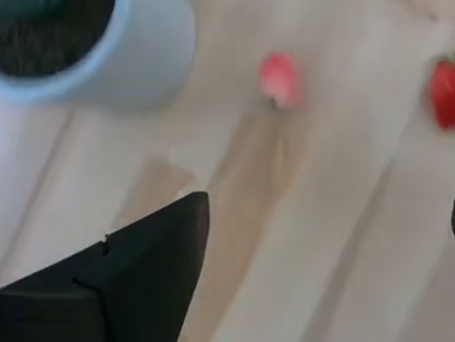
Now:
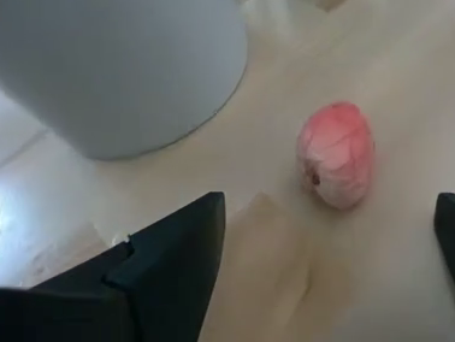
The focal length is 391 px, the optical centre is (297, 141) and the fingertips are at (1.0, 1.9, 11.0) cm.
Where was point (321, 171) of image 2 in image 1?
[277, 100]
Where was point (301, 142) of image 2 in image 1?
[260, 85]
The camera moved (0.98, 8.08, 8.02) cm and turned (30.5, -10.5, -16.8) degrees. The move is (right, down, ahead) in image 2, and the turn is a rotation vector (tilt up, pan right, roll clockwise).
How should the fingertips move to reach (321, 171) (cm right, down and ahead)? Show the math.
In image 1: (277, 100)
Lens distortion: small
Without the rotation = (277, 100) rotated by (-30.5, 10.5, 16.8) degrees = (332, 324)
Disparity in y = 324 − 171 = 153 px
Pixels from centre = 324 − 141 = 183 px
Depth = (focal length × move down − pixels from centre × move ahead) ÷ disparity = (391 × 8.08 − 183 × 8.02) ÷ 153 = (3159.28 − 1467.66) ÷ 153 = 1691.62 ÷ 153 = 11.1 cm
Right of the camera = (x − centre x) × depth ÷ focal length = (321 − 297) × 11.1 ÷ 391 = 0.7 cm
Down from the camera = (y − centre y) × depth ÷ focal length = (171 − 141) × 11.1 ÷ 391 = 0.9 cm
From the fingertips = (right, down, depth) − fingertips = (0.7, 0.9, 11.1) − (1.0, 1.9, 11.0) = (-0.3, -1.0, 0.1) cm
Is that point where the fingertips would close? yes
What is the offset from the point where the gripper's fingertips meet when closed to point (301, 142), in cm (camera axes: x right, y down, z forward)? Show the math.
In image 1: (260, 85)
Lens distortion: small
Without the rotation = (260, 85) rotated by (-30.5, 10.5, 16.8) degrees = (319, 301)
Disparity in y = 301 − 142 = 159 px
Pixels from centre = 301 − 141 = 160 px
Depth = (focal length × move down − pixels from centre × move ahead) ÷ disparity = (391 × 8.08 − 160 × 8.02) ÷ 159 = (3159.28 − 1283.2) ÷ 159 = 1876.08 ÷ 159 = 11.8 cm
Right of the camera = (x − centre x) × depth ÷ focal length = (301 − 297) × 11.8 ÷ 391 = 0.1 cm
Down from the camera = (y − centre y) × depth ÷ focal length = (142 − 141) × 11.8 ÷ 391 = 0.0 cm
From the fingertips = (right, down, depth) − fingertips = (0.1, 0.0, 11.8) − (1.0, 1.9, 11.0) = (-0.9, -1.9, 0.8) cm
Is that point where the fingertips would close? maybe
